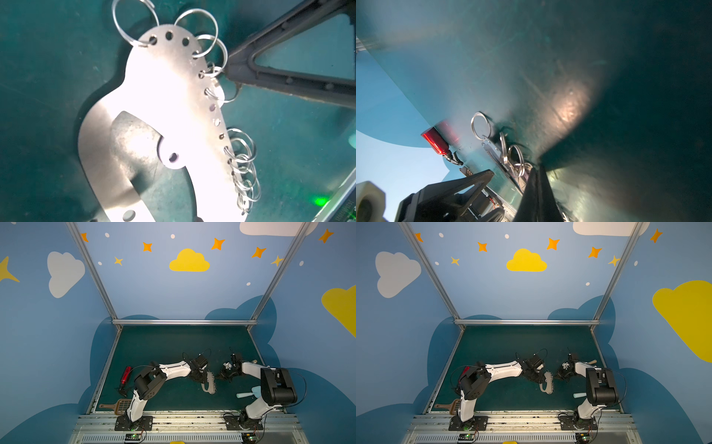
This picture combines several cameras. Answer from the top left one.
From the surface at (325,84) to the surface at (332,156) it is 0.175 m.
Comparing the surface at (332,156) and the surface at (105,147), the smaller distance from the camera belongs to the surface at (105,147).
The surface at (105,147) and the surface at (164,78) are 0.045 m apart.
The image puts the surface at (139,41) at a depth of 0.093 m.
